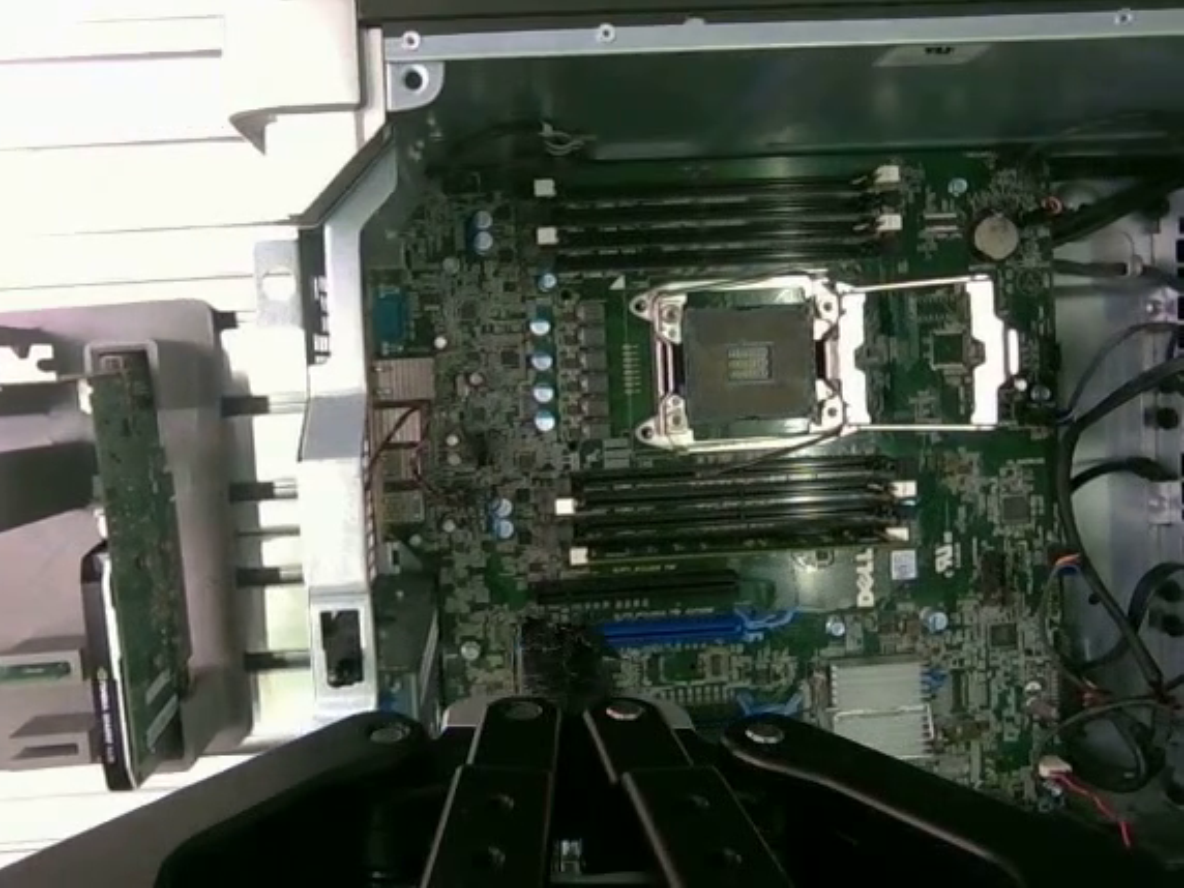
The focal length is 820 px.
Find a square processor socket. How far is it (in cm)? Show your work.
Pixel: (750, 354)
Opposite edges: (684, 361), (814, 361)
Span in the image = 814 - 684 = 130 px
True span ≈ 5.8 cm
Distance from the camera = focal length × true span / span in the image = 820 × 5.8 / 130 = 36.6 cm
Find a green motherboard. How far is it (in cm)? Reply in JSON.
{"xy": [713, 431], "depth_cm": 36.1}
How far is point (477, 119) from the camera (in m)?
0.268
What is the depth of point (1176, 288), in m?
0.371
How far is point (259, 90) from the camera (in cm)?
20.6
